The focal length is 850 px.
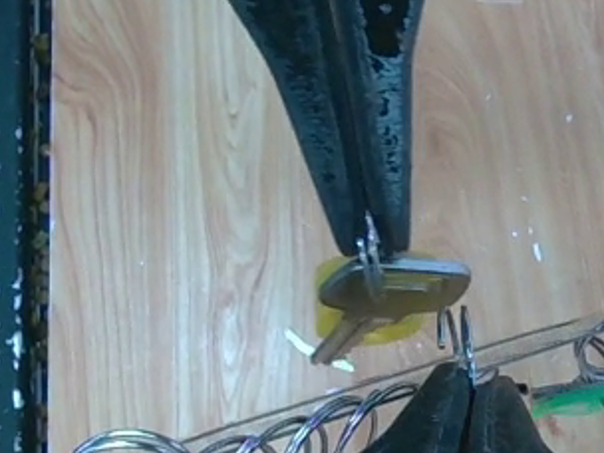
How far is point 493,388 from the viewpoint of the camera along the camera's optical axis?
0.418 feet

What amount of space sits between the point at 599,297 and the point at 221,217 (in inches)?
6.78

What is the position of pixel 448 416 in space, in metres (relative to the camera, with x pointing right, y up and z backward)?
(0.020, -0.026, -0.114)

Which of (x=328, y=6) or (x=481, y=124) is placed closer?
(x=328, y=6)

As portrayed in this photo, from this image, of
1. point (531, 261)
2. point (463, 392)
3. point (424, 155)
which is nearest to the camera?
point (463, 392)

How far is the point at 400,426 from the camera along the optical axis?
114mm

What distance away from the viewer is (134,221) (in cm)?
40.2

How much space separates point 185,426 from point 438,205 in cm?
14.4

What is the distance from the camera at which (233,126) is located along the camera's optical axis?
41.3 centimetres

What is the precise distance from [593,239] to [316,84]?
0.29 meters

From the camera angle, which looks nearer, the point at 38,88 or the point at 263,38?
the point at 263,38

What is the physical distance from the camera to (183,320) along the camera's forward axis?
1.260 feet

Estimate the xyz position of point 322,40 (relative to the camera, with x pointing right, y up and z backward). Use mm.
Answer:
(3, 23, -108)

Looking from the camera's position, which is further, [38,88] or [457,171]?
[38,88]

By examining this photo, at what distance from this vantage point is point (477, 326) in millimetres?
368

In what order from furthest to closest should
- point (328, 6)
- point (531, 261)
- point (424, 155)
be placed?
point (424, 155) > point (531, 261) > point (328, 6)

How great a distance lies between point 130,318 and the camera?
0.39 m

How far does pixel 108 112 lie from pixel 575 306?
0.23m

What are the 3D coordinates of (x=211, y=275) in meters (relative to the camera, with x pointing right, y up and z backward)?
(-0.037, -0.022, -0.390)

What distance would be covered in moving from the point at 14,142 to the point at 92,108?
1.41 inches

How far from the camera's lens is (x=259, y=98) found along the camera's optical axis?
1.368 ft

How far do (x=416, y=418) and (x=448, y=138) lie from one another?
11.72 inches

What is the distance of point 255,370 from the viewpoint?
373 millimetres
